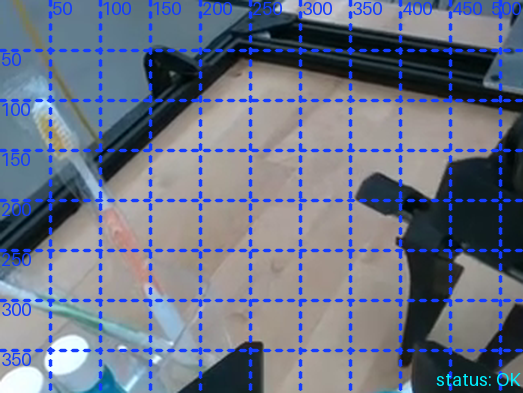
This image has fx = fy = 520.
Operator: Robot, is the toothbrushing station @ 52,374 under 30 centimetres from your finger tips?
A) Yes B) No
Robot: A
